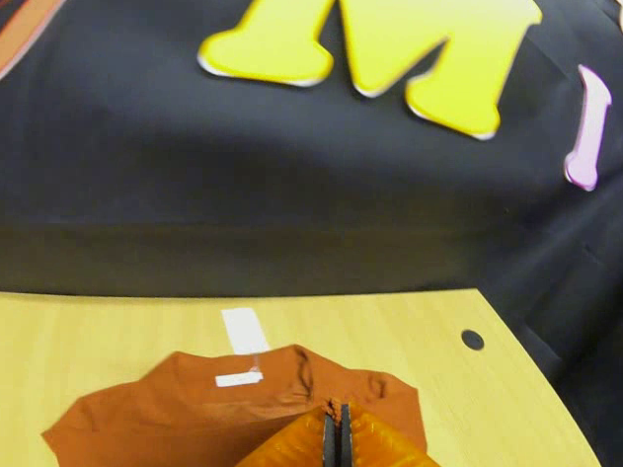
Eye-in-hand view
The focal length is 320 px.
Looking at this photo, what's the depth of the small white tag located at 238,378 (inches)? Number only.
13.8
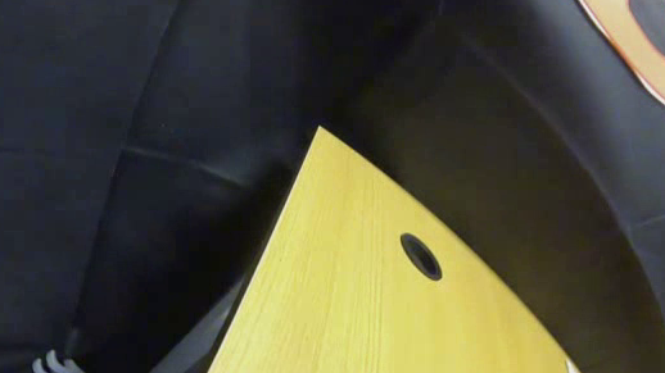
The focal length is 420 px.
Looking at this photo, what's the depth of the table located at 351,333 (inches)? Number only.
8.2
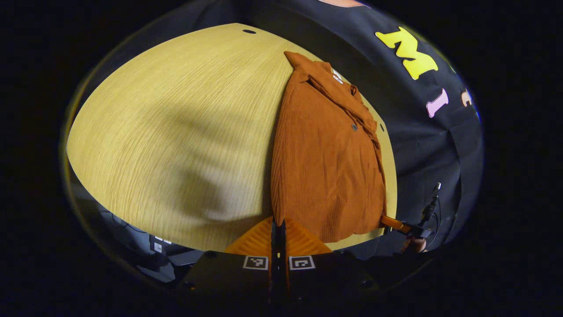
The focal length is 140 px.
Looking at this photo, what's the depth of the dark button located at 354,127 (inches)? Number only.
11.9
